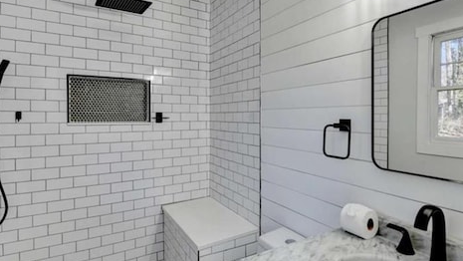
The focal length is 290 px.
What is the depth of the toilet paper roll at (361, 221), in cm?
127.0
